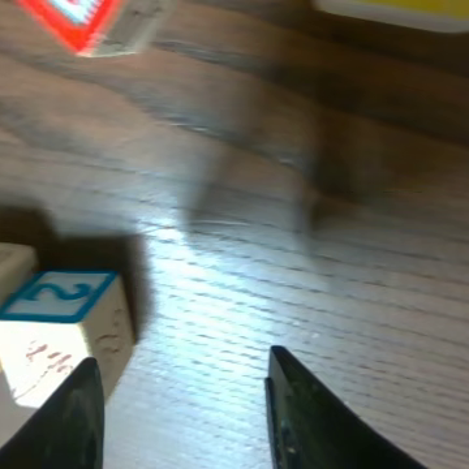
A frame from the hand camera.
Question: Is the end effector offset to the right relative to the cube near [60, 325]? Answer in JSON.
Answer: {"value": true}

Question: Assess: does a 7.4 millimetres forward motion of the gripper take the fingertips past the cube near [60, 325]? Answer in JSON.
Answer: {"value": false}

